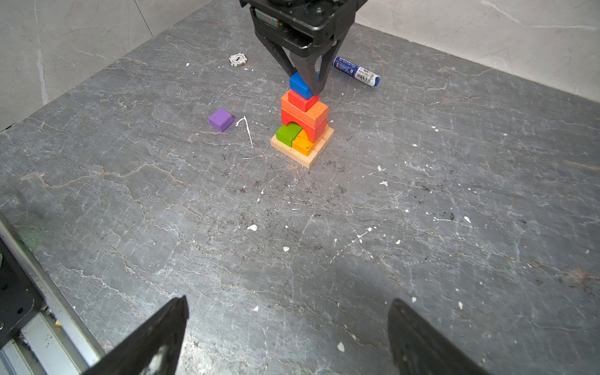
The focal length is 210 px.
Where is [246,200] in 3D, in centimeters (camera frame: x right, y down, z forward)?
(-5.9, 1.8, 30.1)

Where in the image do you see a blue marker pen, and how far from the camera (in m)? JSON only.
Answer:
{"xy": [356, 72], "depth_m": 0.401}

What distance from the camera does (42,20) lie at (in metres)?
0.41

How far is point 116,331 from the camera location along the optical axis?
9.22 inches

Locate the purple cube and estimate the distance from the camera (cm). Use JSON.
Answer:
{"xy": [220, 119], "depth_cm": 35.2}

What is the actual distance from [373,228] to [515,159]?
256 millimetres

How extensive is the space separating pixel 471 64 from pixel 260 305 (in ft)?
1.86

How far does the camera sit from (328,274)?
255mm

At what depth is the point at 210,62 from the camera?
0.45m

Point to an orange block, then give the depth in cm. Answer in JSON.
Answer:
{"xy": [303, 141], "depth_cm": 31.1}

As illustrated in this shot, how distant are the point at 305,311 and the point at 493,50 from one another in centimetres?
58.4

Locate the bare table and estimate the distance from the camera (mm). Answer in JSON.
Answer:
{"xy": [292, 227], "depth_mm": 282}

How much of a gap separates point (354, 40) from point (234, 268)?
0.50 meters

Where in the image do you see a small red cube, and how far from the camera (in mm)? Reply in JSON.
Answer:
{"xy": [302, 100], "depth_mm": 264}

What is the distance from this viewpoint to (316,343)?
22.5 cm

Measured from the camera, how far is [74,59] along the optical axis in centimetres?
47.3

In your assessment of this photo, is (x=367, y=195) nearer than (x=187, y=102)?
Yes

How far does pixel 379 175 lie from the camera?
31.5cm

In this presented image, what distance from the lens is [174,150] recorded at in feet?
1.14

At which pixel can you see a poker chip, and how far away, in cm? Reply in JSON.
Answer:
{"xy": [237, 59], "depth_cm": 44.7}

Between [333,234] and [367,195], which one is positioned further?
[367,195]

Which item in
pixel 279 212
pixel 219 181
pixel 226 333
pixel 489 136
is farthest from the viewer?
pixel 489 136

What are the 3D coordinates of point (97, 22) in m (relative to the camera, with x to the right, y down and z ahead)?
(-0.429, -0.351, 0.478)
